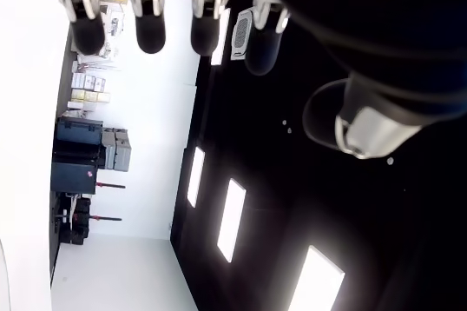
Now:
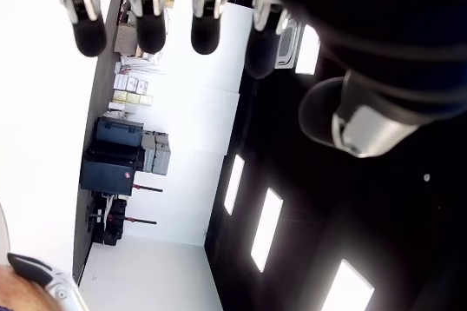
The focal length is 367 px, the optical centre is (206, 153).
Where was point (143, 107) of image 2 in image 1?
[101, 104]
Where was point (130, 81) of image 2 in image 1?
[87, 79]
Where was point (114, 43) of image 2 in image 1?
[70, 43]
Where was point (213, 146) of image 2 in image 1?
[172, 140]
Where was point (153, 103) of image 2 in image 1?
[111, 100]
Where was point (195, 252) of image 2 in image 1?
[162, 246]
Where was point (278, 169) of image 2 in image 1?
[239, 159]
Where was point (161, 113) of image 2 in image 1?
[120, 109]
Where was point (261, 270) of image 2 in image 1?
[229, 260]
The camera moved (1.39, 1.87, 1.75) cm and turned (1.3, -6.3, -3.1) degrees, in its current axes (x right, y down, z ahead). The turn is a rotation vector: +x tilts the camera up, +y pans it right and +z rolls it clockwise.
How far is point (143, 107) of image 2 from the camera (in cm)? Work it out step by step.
Match in image 1: (101, 104)
Lens distortion: too large to triangulate
Estimated depth ≈ 763.7 cm
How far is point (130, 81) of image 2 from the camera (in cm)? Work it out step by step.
Match in image 1: (87, 79)
Lens distortion: too large to triangulate
Estimated depth ≈ 743.4 cm
